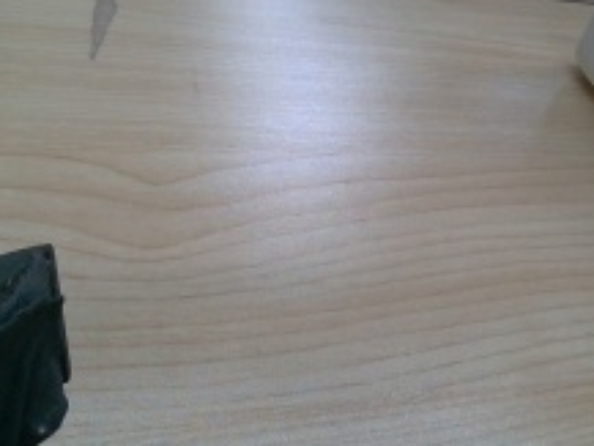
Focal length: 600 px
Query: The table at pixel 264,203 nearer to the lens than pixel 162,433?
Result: No
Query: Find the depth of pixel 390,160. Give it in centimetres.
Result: 19.0 centimetres
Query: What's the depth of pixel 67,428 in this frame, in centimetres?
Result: 11.0 centimetres
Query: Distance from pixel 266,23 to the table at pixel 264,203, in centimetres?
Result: 10.7 centimetres
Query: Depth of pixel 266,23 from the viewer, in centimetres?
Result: 24.2 centimetres
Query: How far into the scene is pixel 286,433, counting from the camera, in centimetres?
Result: 11.7 centimetres
